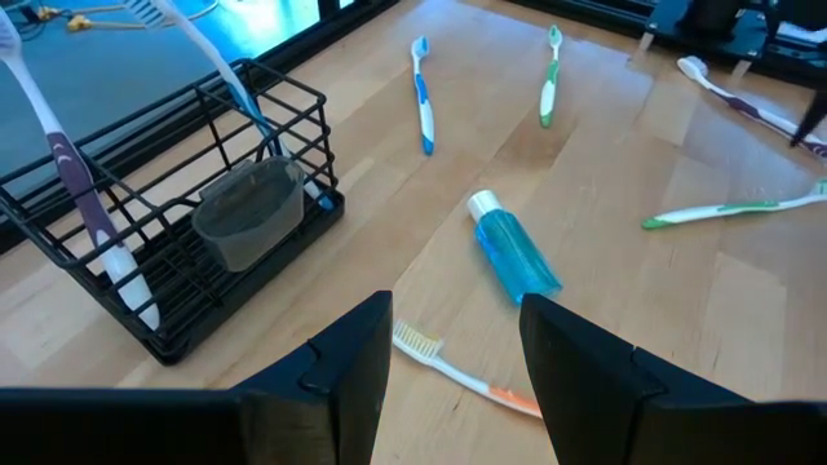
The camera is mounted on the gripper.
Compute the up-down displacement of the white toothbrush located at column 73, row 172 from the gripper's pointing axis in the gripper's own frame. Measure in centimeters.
About 1.6 cm up.
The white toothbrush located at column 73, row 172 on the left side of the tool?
Yes.
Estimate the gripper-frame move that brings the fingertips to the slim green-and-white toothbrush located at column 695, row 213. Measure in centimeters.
The TCP reaches the slim green-and-white toothbrush located at column 695, row 213 after a tool-frame translation of 21.1 cm right, 4.0 cm down and 22.1 cm forward.
